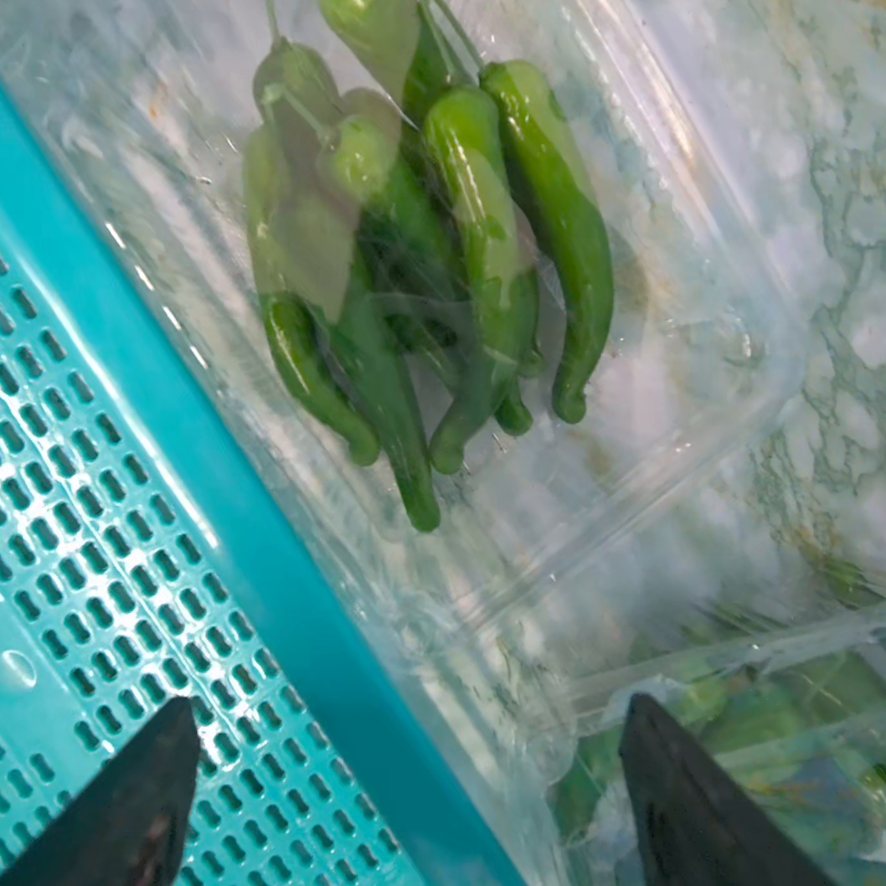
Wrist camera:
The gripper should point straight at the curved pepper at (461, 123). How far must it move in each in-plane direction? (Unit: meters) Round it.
Right 0.02 m; up 0.08 m.

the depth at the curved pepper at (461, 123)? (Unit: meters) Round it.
0.14 m.

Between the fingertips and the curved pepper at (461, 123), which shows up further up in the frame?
The curved pepper at (461, 123).

